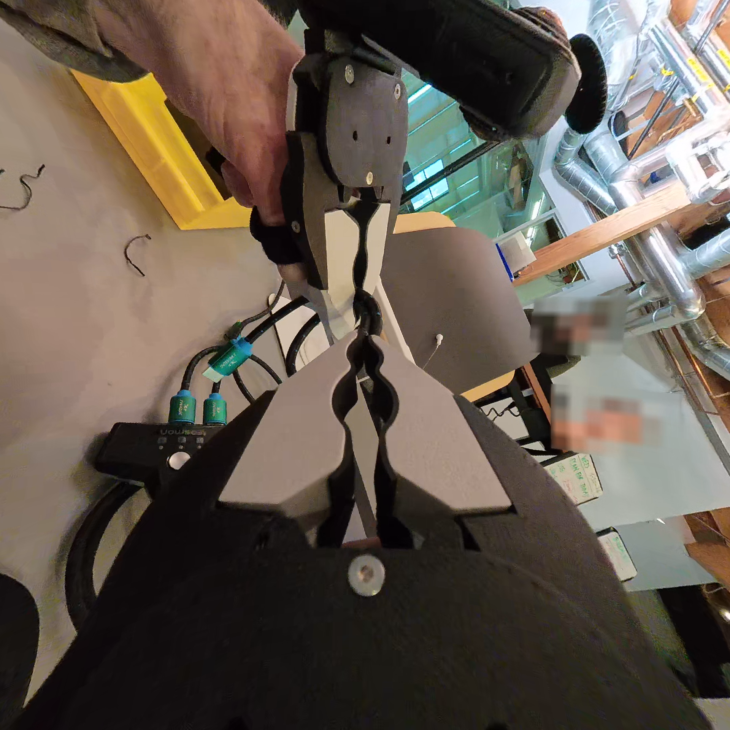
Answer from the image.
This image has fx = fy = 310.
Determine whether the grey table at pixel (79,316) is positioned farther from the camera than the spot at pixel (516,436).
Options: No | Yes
No
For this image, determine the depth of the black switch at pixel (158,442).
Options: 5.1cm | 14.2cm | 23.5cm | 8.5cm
23.5cm
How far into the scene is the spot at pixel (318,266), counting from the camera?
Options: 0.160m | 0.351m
0.160m
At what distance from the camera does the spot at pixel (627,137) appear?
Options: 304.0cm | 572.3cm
304.0cm
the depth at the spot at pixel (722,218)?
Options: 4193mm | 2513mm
2513mm
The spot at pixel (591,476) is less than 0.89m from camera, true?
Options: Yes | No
No
